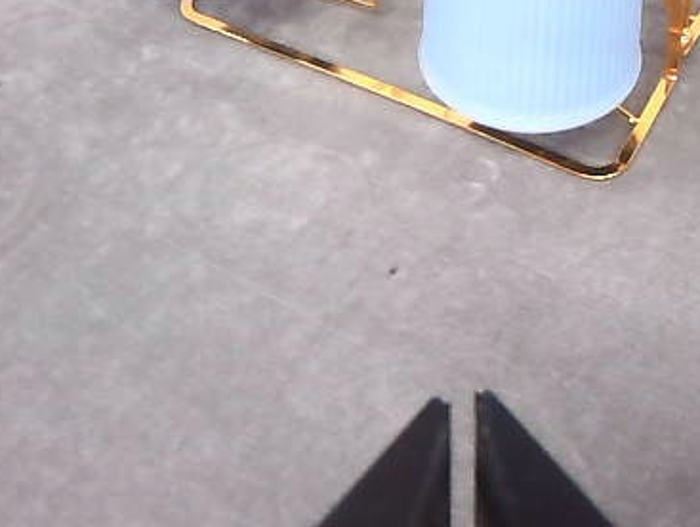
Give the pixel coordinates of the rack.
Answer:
(464, 128)

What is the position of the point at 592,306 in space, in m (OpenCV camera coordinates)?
(0.085, 0.015, 0.297)

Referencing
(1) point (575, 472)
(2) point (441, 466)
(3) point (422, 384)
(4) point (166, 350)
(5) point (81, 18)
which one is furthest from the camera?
(5) point (81, 18)

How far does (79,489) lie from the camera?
0.30m

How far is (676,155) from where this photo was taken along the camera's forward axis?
32.3cm

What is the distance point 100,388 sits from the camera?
319 mm

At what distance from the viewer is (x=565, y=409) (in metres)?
0.28

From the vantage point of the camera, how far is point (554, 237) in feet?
1.03

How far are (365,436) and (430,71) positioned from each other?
0.13 meters

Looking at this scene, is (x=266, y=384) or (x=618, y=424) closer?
(x=618, y=424)

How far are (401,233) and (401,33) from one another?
110 millimetres

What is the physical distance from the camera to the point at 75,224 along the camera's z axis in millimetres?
361

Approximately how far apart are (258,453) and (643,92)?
0.675 ft

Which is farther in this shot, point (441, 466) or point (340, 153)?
point (340, 153)

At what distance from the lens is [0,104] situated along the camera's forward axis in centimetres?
40.7

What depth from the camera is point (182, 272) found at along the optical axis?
1.112 feet

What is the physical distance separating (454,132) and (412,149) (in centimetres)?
1.9

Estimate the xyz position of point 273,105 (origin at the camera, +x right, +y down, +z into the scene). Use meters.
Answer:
(-0.033, -0.068, 0.376)
